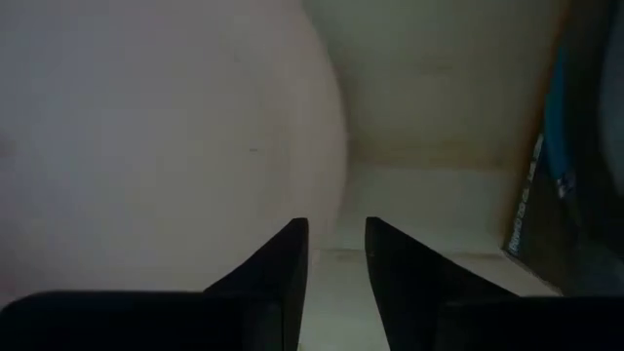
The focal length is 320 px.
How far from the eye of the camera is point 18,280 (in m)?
0.193

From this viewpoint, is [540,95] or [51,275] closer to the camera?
[540,95]

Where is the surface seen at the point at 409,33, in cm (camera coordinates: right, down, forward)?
(4.6, -7.0, 15.1)

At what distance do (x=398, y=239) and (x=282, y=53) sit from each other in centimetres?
11.3

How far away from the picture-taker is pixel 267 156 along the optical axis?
0.168 meters

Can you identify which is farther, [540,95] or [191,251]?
[191,251]

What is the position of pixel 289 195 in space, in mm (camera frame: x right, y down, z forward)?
(-14, 9, 172)

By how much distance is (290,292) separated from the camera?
2.53 inches

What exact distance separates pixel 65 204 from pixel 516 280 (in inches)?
10.15

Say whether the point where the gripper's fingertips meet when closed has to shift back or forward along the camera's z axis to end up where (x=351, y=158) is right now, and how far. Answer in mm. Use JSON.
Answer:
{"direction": "forward", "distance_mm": 56}

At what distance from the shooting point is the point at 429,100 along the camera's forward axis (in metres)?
0.157

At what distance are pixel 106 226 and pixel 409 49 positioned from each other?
191 millimetres

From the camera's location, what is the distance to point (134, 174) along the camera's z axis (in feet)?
0.569

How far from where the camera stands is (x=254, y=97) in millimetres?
162

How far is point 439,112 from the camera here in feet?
0.519

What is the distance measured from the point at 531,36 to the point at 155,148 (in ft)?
0.647

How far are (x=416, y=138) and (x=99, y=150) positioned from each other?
0.559 feet

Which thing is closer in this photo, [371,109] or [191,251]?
[371,109]

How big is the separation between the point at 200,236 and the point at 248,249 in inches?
1.11

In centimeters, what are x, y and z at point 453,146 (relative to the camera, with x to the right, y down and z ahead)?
(7.2, -1.6, 16.2)

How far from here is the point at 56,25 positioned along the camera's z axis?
0.522ft

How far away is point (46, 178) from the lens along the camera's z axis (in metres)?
0.174

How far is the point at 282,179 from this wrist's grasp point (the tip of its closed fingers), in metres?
0.070

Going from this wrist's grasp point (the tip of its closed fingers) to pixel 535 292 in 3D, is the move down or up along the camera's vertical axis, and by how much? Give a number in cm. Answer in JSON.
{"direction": "down", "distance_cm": 4.6}

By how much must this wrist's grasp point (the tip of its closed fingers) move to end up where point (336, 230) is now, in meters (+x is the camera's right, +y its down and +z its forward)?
(0.002, 0.010, 0.066)
